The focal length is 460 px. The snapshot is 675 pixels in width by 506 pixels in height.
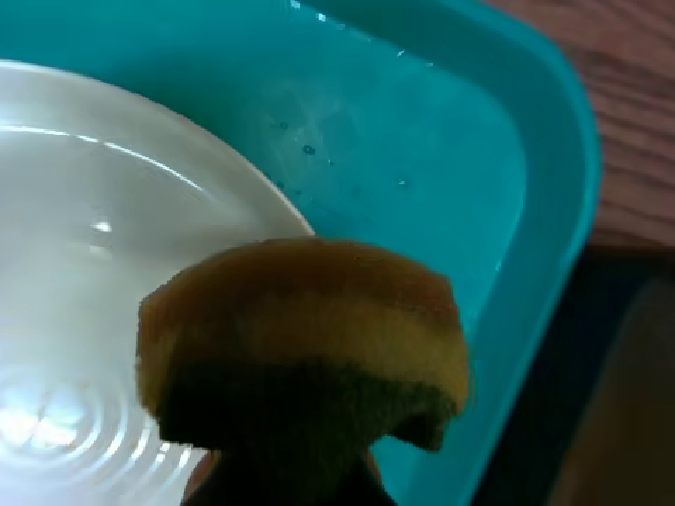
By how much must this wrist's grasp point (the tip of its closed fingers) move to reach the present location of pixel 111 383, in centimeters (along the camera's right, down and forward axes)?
(-5.5, 0.3, 3.1)

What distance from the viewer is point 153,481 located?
0.441ft

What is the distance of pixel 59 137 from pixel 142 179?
0.023 metres

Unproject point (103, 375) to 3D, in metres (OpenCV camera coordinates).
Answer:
(-0.067, 0.035, 0.124)

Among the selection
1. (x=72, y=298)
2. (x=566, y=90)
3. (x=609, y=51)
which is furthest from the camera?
(x=609, y=51)

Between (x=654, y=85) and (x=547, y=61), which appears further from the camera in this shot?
(x=654, y=85)

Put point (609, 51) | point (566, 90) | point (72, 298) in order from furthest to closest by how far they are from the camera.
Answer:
point (609, 51)
point (566, 90)
point (72, 298)

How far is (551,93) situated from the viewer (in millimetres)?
141

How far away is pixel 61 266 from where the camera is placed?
11.6cm

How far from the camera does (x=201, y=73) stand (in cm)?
11.9

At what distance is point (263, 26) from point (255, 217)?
5.2 cm

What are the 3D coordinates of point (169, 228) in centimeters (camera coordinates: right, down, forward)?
(-4.6, -0.7, 12.0)

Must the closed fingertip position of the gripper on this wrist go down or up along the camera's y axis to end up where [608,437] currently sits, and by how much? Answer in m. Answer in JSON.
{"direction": "down", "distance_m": 0.037}

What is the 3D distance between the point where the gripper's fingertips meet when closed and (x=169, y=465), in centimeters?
6.5

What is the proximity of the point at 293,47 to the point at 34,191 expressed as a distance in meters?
0.080

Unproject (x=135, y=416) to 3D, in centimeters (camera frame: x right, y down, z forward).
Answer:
(-6.0, 4.9, 13.0)

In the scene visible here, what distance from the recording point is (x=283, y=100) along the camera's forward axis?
5.01 inches

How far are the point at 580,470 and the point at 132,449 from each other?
16.6 centimetres

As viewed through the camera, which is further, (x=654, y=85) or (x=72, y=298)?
(x=654, y=85)

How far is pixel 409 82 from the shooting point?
0.137 meters

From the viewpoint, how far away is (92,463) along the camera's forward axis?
128 millimetres

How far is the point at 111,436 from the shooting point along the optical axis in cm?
12.8

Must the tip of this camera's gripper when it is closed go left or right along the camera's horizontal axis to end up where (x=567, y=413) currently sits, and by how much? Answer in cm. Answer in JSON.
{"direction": "right", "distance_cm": 7.7}

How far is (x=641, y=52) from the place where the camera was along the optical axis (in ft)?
0.537

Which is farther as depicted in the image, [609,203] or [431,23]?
[609,203]

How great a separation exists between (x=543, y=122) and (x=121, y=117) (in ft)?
0.401

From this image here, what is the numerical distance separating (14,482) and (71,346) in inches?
1.78
